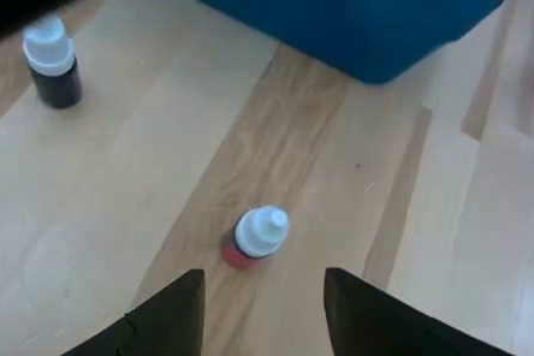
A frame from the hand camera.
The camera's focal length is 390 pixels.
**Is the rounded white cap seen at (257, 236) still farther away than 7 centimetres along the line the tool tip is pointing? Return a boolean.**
False

